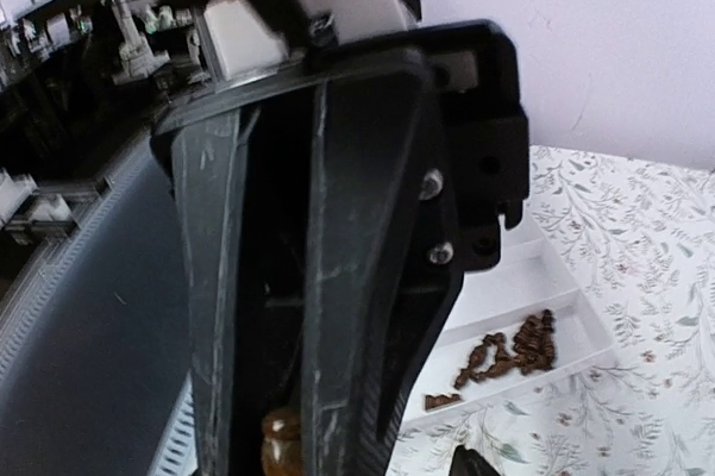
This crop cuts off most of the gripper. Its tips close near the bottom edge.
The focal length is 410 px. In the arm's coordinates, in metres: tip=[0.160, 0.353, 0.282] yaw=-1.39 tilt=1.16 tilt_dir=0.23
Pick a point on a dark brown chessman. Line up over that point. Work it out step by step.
Dark brown chessman: at (281, 452)
Spot straight below the gripper: (341, 472)
Offset right in the picture ≈ -0.004 m
Offset up in the picture ≈ -0.006 m (measured parallel to the ground, though from here the point appears above the landing spot)
Picture right, in the arm's axes = (cos(yaw), sin(yaw)) = (cos(-1.39), sin(-1.39)) = (0.180, -0.984)
Picture up, in the arm's axes = (-sin(yaw), cos(yaw)) = (0.984, 0.180)
Move = offset right × picture right + offset up × picture up = -0.004 × (0.180, -0.984) + (-0.006) × (0.984, 0.180) = (-0.007, 0.003) m
New position = tip + move = (0.160, 0.353) + (-0.007, 0.003) = (0.153, 0.356) m
Length of the move = √((-0.007)² + 0.003²) = 0.008 m
Already lined up (within 0.02 m)? 0.008 < 0.02, so yes
